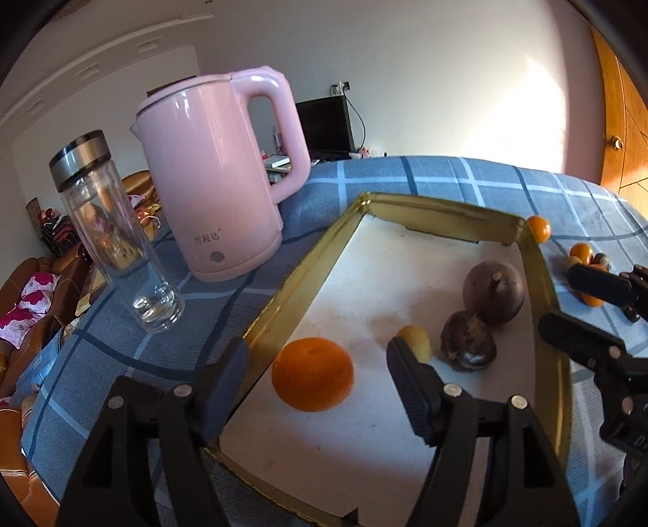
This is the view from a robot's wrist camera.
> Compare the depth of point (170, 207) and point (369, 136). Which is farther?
The more distant is point (369, 136).
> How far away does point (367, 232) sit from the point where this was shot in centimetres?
27.4 centimeters, roughly.
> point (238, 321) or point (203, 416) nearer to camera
Point (203, 416) is nearer the lens.
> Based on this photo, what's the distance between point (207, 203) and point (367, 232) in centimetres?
Best guess: 17.8 centimeters.
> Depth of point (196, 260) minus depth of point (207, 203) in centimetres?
3.5 centimeters behind.
